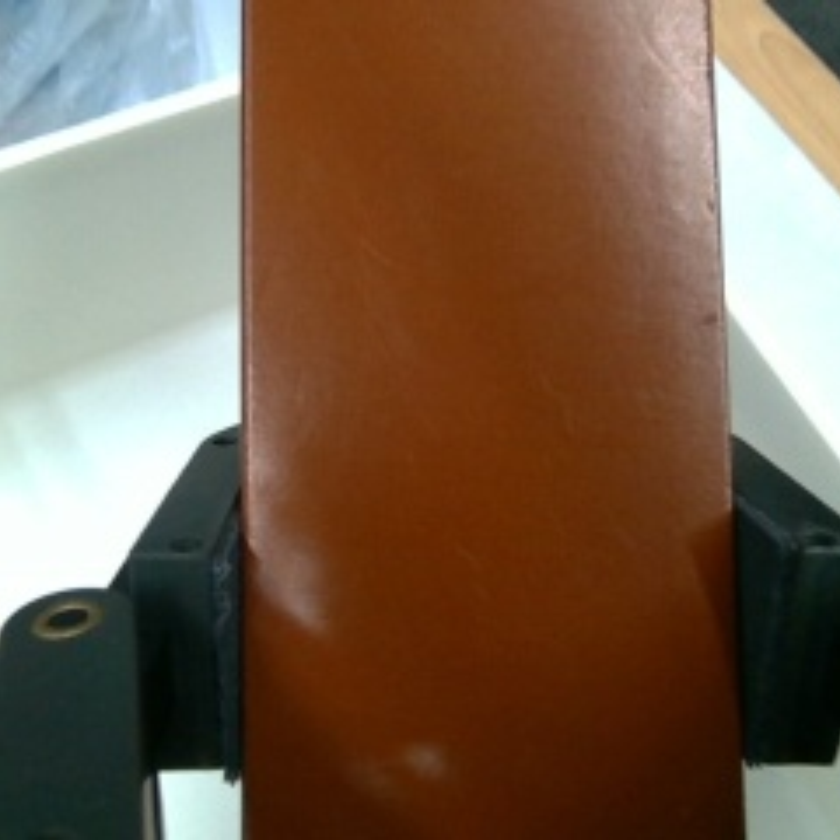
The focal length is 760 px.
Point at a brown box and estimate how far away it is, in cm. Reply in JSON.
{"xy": [481, 404], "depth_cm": 7.8}
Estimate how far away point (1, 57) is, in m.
0.265
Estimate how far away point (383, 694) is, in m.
0.077
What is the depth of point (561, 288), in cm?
7.9
